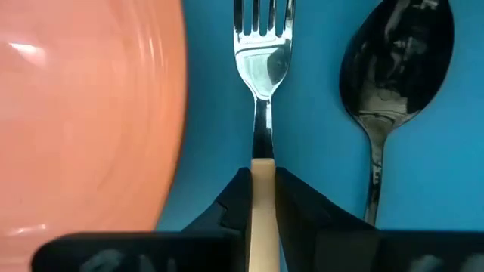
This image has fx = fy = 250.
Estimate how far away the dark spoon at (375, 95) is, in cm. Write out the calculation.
Physical size ≈ 3.5 cm
Opposite edges: (339, 78), (416, 115)
Size in pixels = √((416 - 339)² + (115 - 78)²) = 85 px
Distance from the camera = focal length × physical size / size in pixels = 250 × 3.5 / 85 = 10.3 cm
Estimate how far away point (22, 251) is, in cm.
13.6
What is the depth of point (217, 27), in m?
0.113
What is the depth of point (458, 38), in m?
0.102
